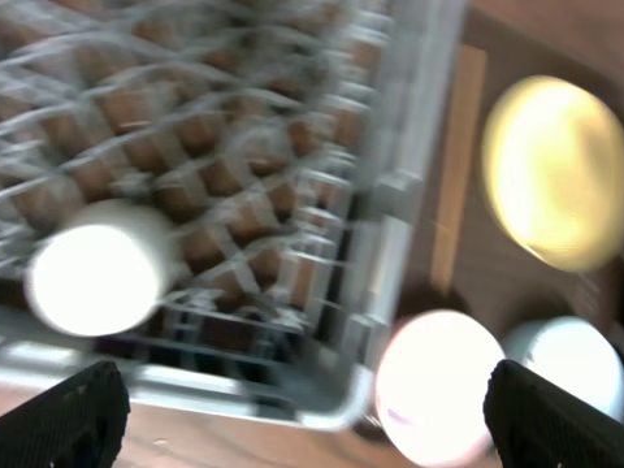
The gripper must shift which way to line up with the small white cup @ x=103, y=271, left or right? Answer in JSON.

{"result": "left"}

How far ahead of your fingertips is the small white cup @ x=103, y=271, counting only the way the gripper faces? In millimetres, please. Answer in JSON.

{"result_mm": 106}

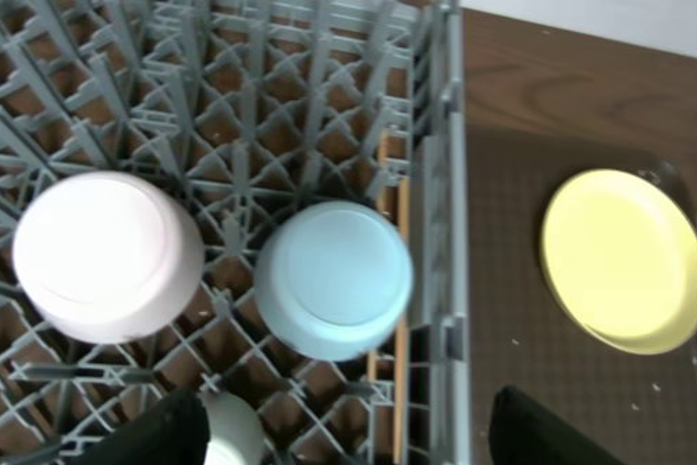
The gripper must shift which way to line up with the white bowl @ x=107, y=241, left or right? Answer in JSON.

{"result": "left"}

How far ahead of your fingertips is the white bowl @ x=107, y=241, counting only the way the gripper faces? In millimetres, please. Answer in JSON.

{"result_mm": 183}

